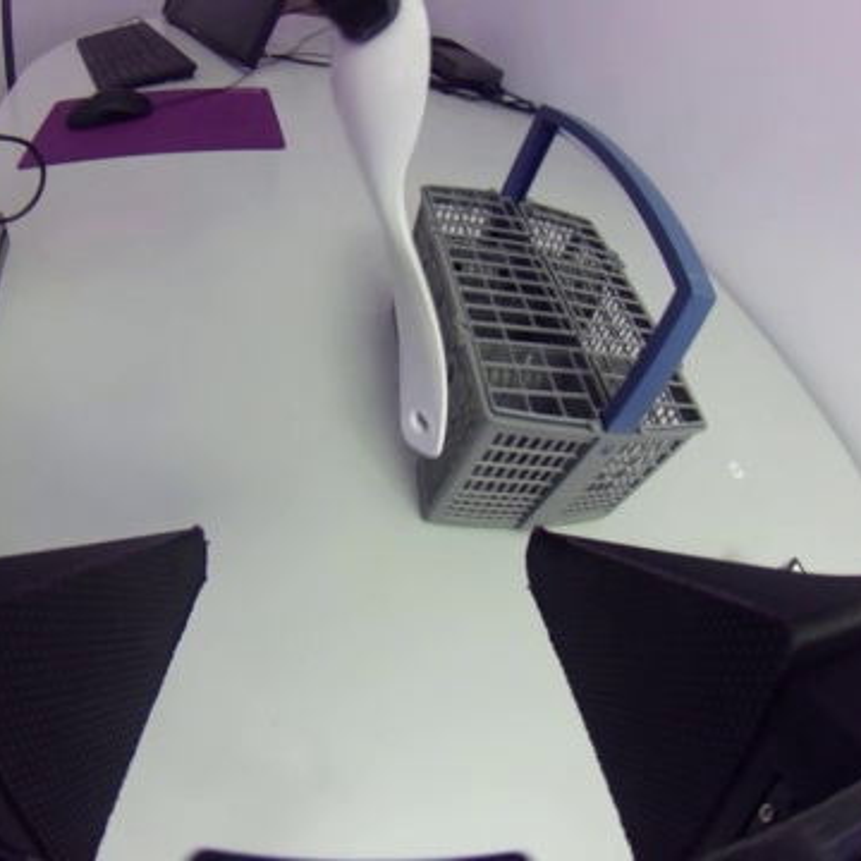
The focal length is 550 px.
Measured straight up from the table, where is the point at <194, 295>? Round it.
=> 0 centimeters
